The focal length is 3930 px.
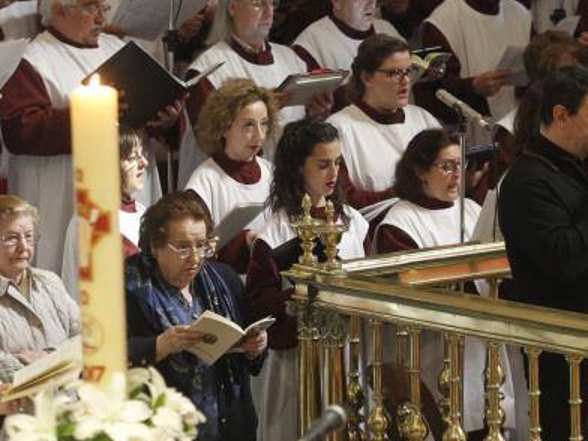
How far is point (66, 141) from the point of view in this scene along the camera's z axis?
16334 millimetres

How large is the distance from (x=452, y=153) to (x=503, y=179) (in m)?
2.88

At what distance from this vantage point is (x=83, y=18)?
16582mm

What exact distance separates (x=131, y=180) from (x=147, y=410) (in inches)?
284

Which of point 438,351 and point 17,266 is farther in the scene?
point 438,351

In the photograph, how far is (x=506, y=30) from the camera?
20090 mm

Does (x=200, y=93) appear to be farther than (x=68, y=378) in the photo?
Yes

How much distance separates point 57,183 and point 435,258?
3.92 metres

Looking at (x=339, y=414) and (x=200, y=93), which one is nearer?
(x=339, y=414)

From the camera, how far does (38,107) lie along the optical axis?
1638 centimetres

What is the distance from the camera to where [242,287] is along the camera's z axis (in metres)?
13.3

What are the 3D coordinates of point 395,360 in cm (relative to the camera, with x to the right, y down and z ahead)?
(34, 46, 1302)

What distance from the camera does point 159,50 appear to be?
19.4 m

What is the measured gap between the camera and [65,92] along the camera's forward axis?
54.5 ft

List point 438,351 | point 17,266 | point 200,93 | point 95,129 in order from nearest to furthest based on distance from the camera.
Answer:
point 95,129 < point 17,266 < point 438,351 < point 200,93

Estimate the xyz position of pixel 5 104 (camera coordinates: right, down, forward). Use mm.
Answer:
(-1211, -488, 16511)

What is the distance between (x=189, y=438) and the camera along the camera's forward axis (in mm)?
7010

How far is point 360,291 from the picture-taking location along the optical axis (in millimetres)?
11936

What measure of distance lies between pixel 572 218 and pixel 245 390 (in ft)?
4.60

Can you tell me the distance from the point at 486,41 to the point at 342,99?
56.8 inches

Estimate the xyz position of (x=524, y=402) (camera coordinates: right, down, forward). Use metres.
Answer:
(0.88, 0.70, 15.03)

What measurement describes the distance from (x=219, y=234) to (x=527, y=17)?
6.44 meters

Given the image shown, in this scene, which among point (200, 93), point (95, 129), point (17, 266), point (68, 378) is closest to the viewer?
point (95, 129)
